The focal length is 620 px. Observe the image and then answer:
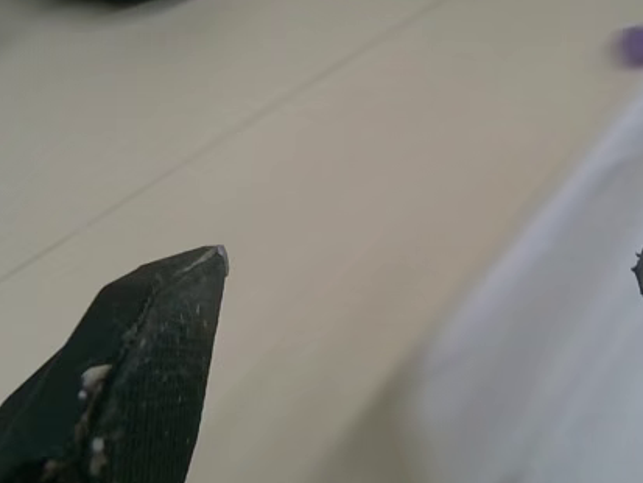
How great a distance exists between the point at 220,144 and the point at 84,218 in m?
0.077

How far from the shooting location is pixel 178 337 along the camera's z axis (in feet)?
0.272

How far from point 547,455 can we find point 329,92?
23.0cm

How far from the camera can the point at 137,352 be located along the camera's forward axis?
7.1 cm

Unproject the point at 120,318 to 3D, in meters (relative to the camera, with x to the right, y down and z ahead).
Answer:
(-0.023, 0.009, 0.074)

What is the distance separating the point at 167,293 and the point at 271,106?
284 mm

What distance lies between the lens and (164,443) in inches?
3.01

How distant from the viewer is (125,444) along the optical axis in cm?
6.7

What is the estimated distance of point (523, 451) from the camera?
0.723 feet

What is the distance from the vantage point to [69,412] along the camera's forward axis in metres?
0.063

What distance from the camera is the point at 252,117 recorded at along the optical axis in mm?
346

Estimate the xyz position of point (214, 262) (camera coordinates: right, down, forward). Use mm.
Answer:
(-17, 3, 101)

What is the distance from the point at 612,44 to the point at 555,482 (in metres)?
0.297

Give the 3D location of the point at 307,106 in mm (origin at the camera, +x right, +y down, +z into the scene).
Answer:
(-8, -77, 351)

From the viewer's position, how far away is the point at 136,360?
0.230ft

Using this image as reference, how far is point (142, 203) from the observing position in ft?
1.014
